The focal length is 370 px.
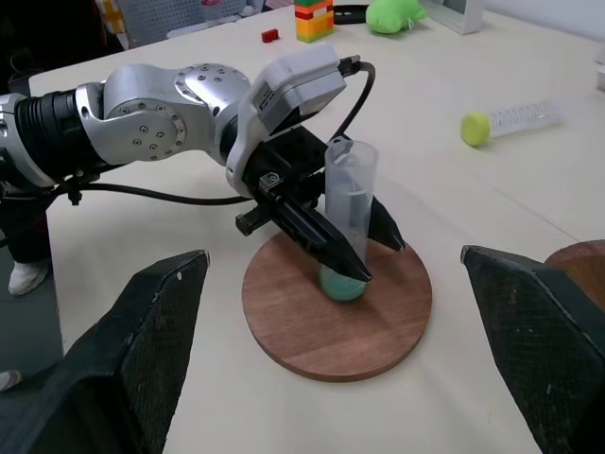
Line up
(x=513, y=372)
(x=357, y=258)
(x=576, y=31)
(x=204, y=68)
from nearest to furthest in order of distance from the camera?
(x=513, y=372)
(x=357, y=258)
(x=204, y=68)
(x=576, y=31)

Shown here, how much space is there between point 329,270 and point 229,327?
87mm

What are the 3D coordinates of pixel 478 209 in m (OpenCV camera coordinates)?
(0.163, -0.018, 0.339)

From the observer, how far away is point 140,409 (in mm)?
61

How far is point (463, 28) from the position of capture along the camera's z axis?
617 millimetres

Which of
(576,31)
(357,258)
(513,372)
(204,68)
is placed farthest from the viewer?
(576,31)

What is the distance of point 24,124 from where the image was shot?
24.5cm

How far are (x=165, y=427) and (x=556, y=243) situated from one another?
33.7 cm

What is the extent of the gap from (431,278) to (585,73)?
0.44 meters

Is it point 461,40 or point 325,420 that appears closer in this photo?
point 325,420

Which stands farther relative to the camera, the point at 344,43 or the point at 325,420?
the point at 344,43

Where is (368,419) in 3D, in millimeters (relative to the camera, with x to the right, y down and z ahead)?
(40, 115, 222)

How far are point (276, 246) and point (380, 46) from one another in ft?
1.55

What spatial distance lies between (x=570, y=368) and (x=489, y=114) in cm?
39.5

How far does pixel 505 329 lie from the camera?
0.08 m

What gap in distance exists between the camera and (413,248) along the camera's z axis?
1.016ft

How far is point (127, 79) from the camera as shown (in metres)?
0.26

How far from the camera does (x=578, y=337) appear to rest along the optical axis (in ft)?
0.20

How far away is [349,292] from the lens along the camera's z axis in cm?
25.8

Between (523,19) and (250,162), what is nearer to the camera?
(250,162)

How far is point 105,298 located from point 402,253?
0.24 meters

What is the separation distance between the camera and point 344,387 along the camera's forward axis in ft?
0.78

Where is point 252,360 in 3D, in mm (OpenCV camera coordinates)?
(-33, 90, 253)
